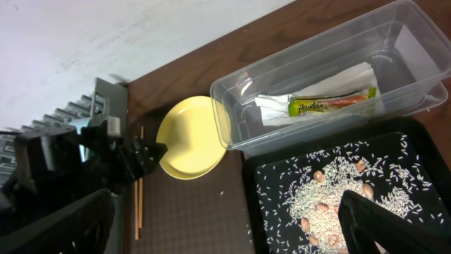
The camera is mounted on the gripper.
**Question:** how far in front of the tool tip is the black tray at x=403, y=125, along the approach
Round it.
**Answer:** 9 inches

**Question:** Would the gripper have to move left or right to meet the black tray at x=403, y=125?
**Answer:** right

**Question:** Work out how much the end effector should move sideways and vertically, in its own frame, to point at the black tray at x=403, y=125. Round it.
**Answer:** right 11 inches and down 3 inches

